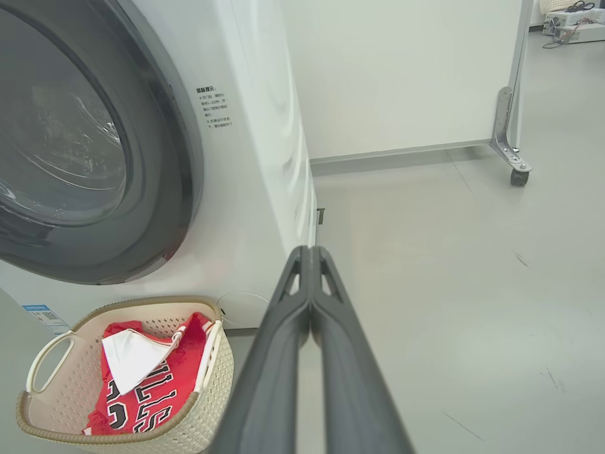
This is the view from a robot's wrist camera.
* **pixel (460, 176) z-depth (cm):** 95.8
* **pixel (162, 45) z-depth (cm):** 30.4
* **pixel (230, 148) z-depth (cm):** 36.8
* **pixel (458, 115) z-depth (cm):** 93.5
